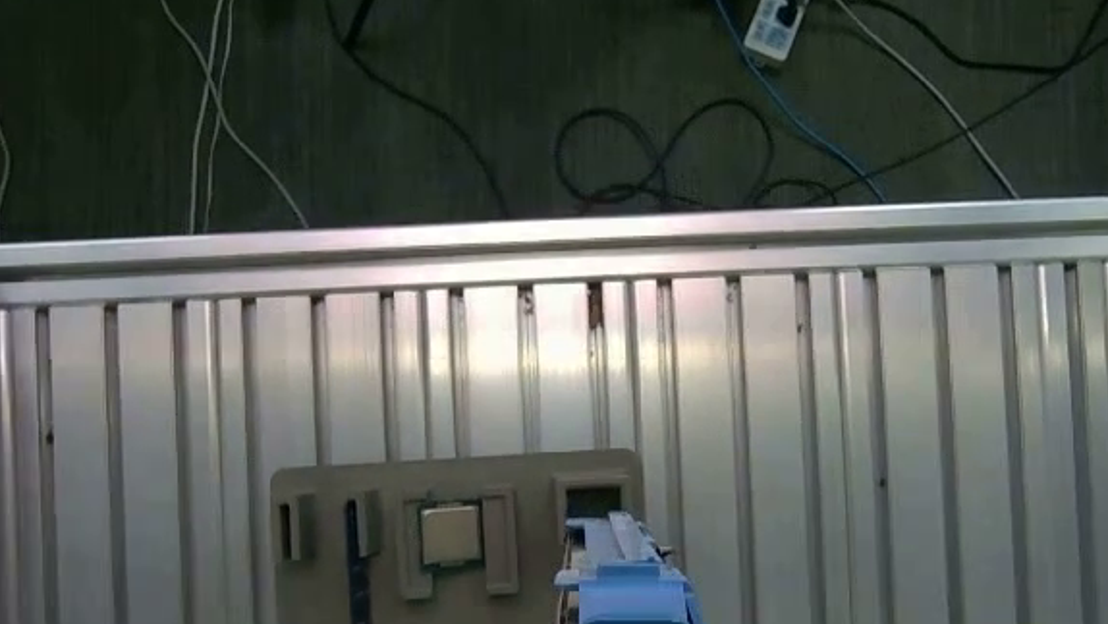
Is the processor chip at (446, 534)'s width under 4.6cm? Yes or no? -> Yes
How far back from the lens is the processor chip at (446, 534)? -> It's about 0.420m away.
